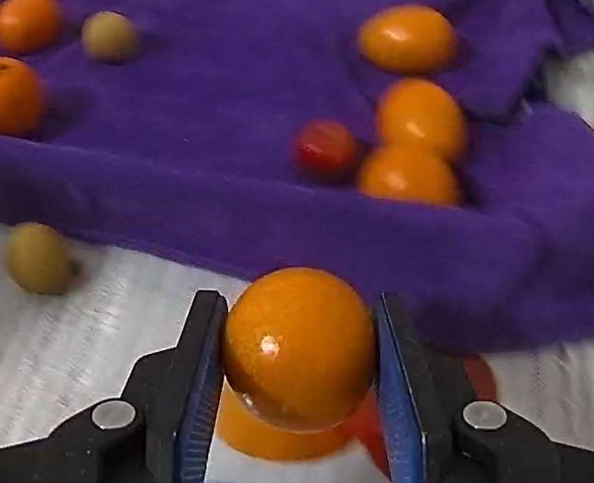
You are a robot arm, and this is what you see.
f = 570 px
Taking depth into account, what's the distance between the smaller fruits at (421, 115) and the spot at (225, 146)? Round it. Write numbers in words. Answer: eight centimetres
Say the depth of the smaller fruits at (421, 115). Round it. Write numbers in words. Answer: nineteen centimetres
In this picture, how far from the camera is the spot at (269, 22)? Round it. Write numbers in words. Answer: twenty-nine centimetres
